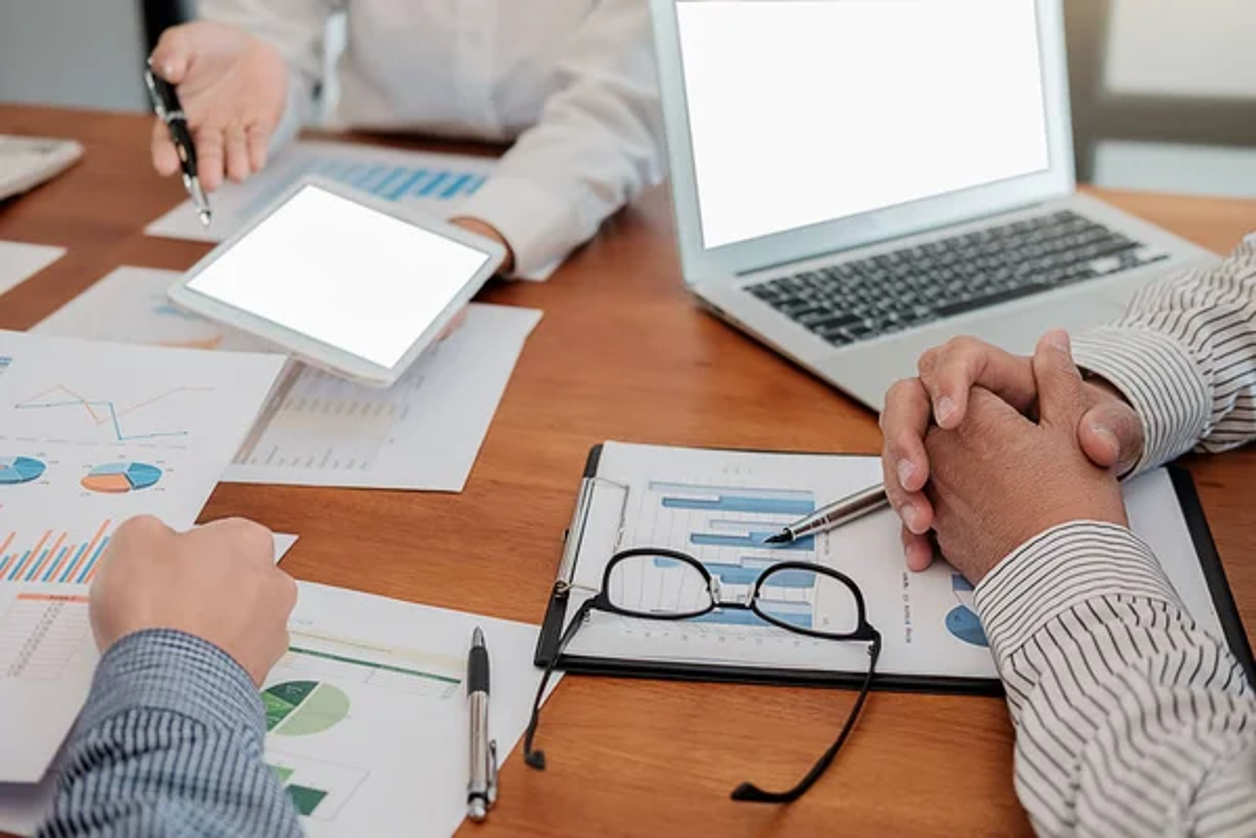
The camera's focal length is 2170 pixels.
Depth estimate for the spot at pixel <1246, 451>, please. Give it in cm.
116.0
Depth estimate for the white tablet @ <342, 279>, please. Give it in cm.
122.6
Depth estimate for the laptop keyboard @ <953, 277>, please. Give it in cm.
128.6
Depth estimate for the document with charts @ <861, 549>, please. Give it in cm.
105.9
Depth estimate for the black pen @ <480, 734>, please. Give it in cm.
93.9
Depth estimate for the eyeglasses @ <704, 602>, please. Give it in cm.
101.7
